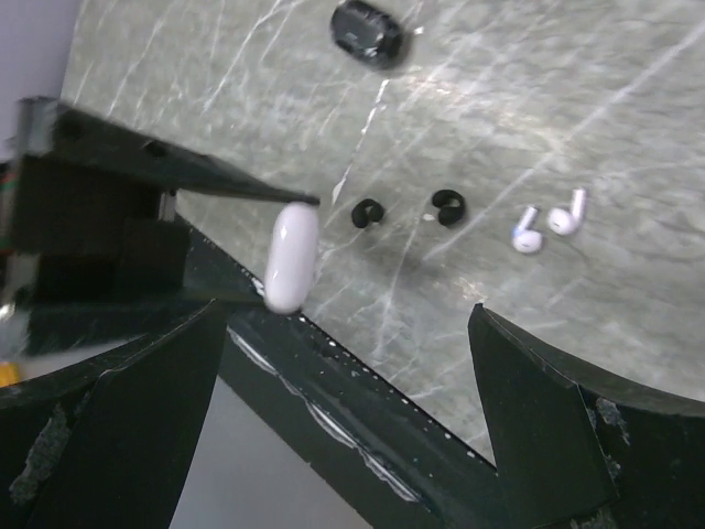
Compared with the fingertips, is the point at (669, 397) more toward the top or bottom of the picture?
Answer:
Bottom
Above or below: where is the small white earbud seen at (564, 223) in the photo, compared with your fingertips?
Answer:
Above
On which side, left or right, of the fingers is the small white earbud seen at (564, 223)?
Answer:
Right
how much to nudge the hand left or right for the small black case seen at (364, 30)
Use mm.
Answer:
6mm to the right
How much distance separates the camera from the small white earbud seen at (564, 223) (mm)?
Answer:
271mm
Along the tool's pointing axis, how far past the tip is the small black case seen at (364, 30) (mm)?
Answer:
262mm
